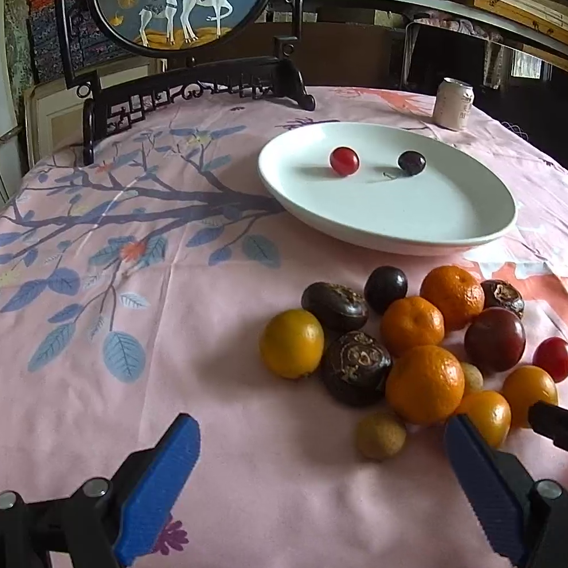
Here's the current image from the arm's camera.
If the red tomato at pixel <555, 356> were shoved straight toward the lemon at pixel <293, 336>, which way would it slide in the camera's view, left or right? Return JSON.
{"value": "left"}
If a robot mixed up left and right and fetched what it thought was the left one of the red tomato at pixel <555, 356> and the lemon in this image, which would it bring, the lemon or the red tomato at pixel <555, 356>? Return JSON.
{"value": "the red tomato"}
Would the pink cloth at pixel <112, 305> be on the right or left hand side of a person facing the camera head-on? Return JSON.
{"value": "right"}
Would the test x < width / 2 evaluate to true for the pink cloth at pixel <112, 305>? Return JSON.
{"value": "yes"}
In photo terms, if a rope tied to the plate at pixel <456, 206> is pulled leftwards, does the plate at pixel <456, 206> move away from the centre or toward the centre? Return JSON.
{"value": "toward the centre"}
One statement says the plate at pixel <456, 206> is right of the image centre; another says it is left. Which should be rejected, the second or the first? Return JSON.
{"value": "the second"}
